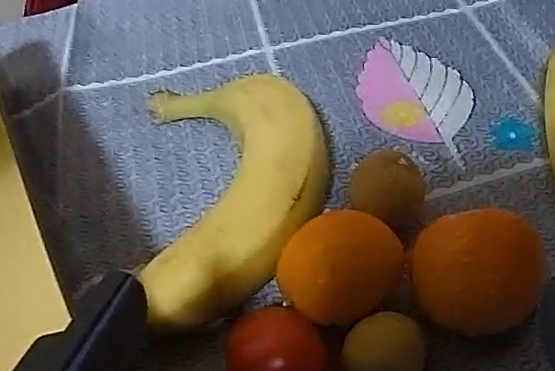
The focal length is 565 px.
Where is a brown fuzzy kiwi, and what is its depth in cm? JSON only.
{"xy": [387, 185], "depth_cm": 18.9}
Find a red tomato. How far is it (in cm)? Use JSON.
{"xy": [276, 353], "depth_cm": 14.5}
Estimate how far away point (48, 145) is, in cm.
23.4
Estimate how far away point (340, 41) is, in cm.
27.4
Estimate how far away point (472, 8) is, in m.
0.290
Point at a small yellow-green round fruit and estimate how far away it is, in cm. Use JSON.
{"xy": [385, 351], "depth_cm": 14.8}
